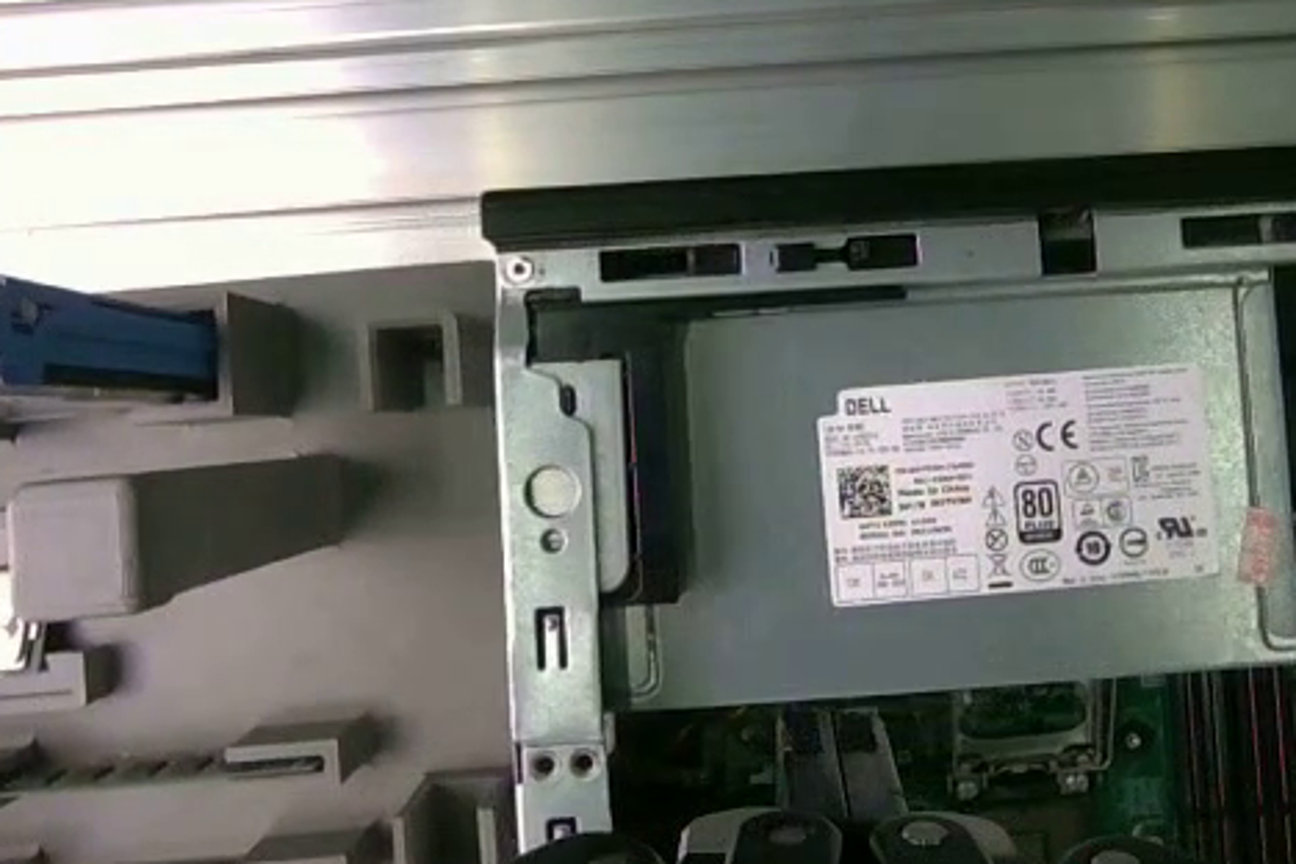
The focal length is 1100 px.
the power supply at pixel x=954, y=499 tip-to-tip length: 12 cm
